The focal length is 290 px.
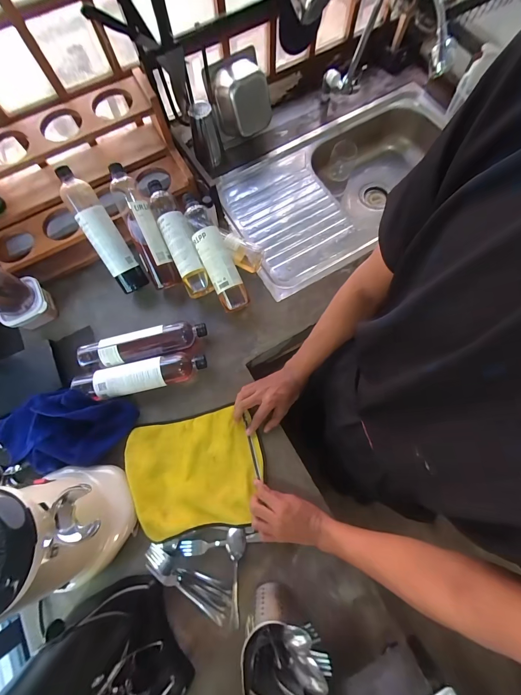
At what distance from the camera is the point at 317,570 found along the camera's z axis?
1.763ft

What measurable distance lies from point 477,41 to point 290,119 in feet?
1.630

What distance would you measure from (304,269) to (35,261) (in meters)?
0.653

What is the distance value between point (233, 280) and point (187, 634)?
0.686m

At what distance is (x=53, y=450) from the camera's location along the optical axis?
1.843 feet

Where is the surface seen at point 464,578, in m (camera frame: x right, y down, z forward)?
(0.220, 0.249, 0.308)

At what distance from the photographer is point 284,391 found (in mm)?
591

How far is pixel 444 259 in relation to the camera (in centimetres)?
21.0

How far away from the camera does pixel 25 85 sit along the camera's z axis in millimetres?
608

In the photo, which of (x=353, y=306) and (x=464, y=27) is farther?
(x=464, y=27)

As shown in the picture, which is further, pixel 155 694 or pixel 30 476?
pixel 30 476

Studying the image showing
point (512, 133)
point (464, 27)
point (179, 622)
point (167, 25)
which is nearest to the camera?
point (512, 133)

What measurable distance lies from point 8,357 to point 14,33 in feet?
2.085

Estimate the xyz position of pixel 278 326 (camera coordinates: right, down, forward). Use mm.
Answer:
(43, -50, 690)

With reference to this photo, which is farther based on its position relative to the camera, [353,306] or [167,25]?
[167,25]

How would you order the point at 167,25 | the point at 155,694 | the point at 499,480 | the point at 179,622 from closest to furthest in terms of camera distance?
the point at 499,480 < the point at 155,694 < the point at 179,622 < the point at 167,25

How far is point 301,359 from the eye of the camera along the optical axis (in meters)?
0.569

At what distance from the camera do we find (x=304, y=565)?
0.543 meters

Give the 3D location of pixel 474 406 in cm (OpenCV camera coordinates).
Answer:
(15.4, 4.3, 20.6)

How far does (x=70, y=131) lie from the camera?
0.677 m

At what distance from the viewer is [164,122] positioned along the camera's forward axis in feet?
2.157

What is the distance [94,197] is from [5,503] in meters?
0.608

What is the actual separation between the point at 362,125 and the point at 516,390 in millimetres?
1046
